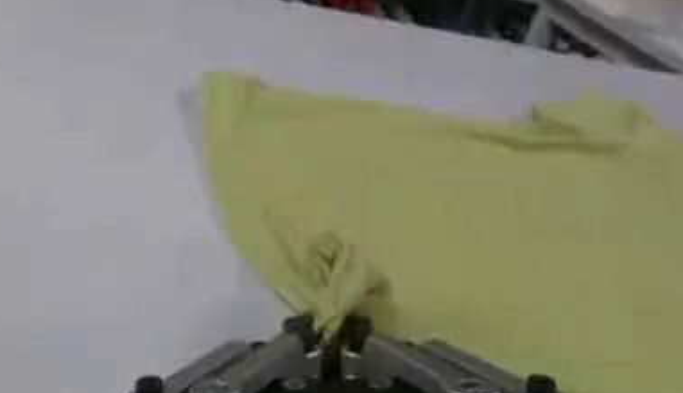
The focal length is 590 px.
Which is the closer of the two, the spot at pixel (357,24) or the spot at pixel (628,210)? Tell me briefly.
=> The spot at pixel (628,210), by the look of it.
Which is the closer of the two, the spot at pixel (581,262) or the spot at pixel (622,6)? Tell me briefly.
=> The spot at pixel (581,262), by the look of it.
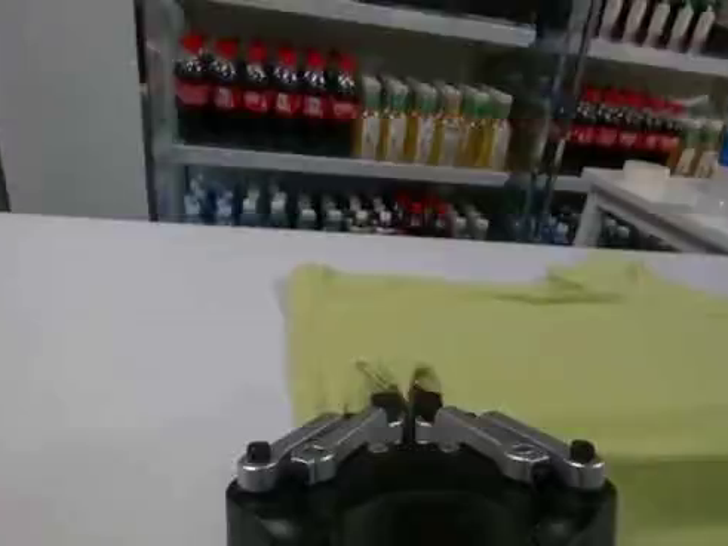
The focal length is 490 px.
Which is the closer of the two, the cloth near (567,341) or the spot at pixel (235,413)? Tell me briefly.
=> The spot at pixel (235,413), by the look of it.
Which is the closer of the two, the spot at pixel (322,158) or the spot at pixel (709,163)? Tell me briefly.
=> The spot at pixel (322,158), by the look of it.
